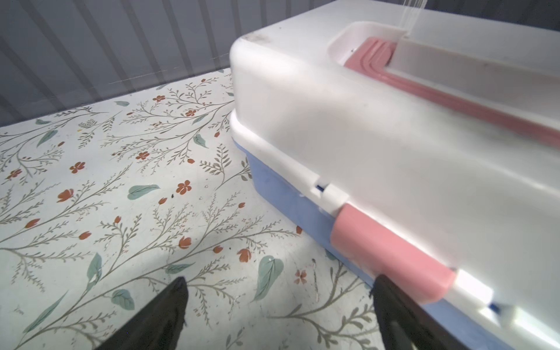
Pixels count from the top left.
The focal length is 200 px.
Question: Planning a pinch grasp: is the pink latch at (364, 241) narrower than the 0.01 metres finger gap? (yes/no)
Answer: no

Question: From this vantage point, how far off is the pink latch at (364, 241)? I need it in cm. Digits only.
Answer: 9.0

